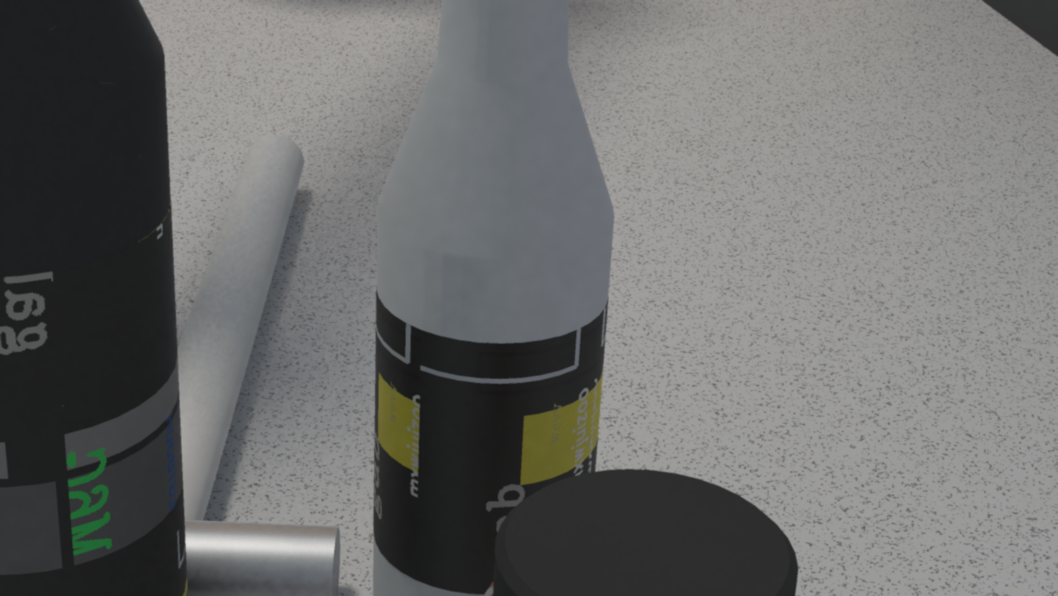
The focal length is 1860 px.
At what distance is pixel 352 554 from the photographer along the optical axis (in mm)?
572

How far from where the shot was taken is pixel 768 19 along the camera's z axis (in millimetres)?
1062

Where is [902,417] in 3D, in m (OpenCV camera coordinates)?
(0.133, 0.043, 0.663)

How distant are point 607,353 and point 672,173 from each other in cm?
17.9

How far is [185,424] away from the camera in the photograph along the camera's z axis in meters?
0.587

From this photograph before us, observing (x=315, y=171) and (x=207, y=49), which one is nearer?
(x=315, y=171)

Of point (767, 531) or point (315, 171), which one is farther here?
point (315, 171)

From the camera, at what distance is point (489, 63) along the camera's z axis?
0.438m

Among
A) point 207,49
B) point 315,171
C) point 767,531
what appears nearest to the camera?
point 767,531

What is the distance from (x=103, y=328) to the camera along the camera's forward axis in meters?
0.415

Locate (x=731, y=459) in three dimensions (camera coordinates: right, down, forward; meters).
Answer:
(0.069, 0.055, 0.632)

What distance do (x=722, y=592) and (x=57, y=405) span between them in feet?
0.511

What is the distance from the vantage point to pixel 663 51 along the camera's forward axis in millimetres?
1003

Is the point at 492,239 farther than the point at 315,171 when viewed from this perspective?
No

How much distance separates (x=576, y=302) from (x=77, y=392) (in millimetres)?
123

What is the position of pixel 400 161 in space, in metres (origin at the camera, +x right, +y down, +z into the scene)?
(-0.032, -0.034, 0.460)

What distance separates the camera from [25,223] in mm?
394

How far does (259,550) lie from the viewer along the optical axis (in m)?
0.529

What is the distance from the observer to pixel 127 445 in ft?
1.420

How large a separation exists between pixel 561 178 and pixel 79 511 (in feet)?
0.451

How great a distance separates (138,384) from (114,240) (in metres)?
0.039

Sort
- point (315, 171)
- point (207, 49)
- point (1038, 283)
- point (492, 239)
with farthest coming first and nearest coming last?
point (207, 49)
point (315, 171)
point (1038, 283)
point (492, 239)
